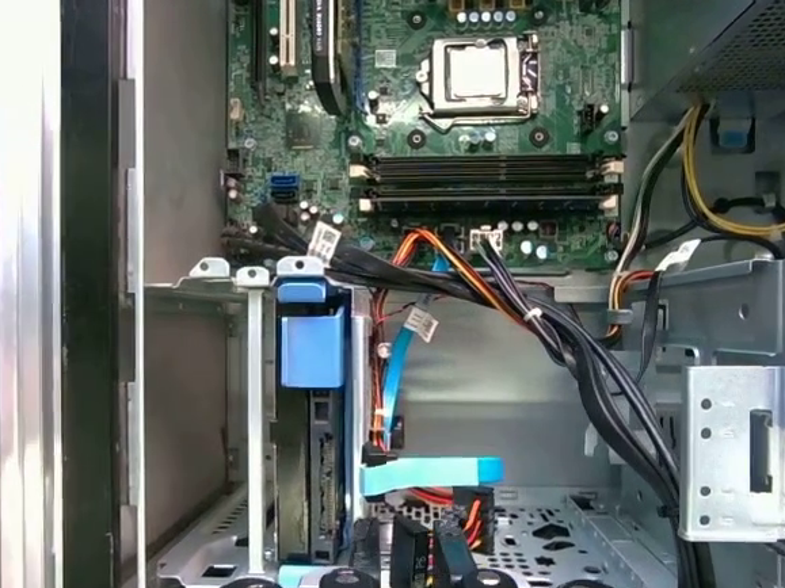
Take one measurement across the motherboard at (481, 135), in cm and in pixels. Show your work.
True size: about 24.3 cm
Opposite edges: (228, 135), (621, 135)
Size in pixels = 621 - 228 = 393 px
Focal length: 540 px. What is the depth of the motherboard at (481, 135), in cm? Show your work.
Distance from the camera = focal length * true size / size in pixels = 540 * 24.3 / 393 = 33.4 cm
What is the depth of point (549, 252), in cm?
32.6
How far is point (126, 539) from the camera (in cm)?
19.1
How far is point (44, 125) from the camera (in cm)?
36.8
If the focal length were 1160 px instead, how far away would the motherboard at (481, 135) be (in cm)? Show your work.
Distance from the camera = focal length * true size / size in pixels = 1160 * 24.3 / 393 = 71.7 cm
